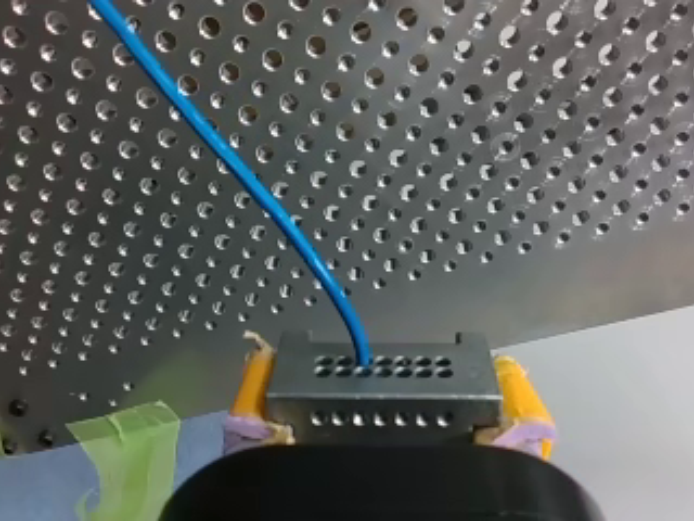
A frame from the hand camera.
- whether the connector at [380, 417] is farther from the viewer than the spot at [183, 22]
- no
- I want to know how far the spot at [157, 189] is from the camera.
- about 327 mm
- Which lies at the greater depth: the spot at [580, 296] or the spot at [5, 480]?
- the spot at [5, 480]
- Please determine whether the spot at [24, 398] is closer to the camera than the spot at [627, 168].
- no
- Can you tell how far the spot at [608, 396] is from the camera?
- about 407 mm
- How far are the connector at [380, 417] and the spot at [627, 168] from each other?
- about 251 mm
